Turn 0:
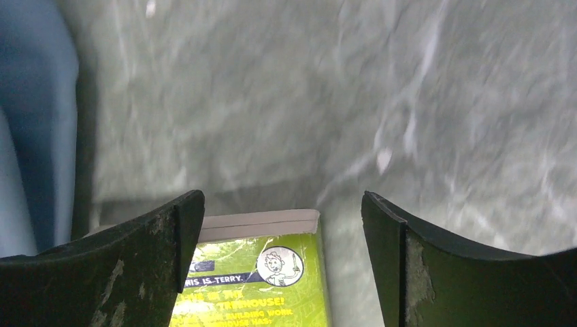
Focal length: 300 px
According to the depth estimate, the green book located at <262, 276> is 14 cm from the camera.
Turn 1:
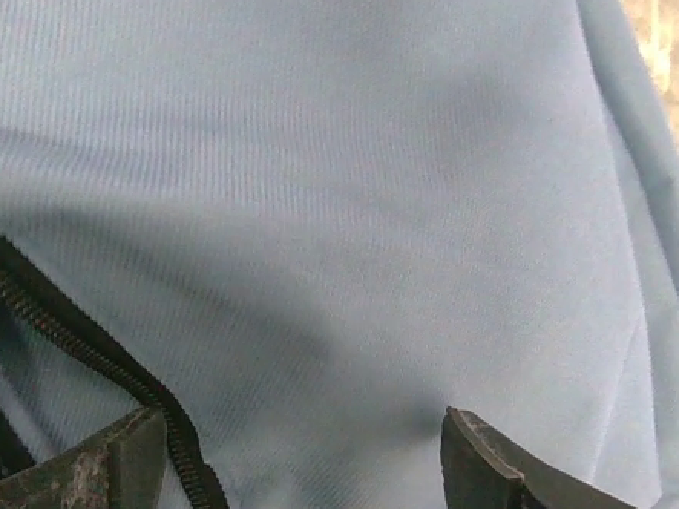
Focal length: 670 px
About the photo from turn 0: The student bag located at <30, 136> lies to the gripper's left.
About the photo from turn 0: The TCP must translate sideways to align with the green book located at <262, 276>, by 1 cm left.
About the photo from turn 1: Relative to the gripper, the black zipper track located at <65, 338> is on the left.
